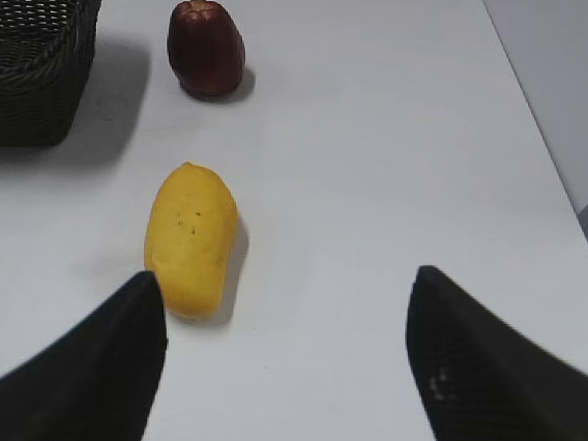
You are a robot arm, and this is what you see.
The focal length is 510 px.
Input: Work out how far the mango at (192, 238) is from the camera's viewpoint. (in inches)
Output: Approximately 13.6 in.
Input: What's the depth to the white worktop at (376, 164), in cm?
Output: It's about 45.5 cm away.
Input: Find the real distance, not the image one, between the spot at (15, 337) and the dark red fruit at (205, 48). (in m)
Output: They're about 0.285 m apart.
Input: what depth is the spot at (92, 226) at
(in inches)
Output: That's 16.3 in.
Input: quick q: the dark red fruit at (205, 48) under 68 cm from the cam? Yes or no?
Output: yes
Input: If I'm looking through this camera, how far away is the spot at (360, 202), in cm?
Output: Looks like 42.8 cm.
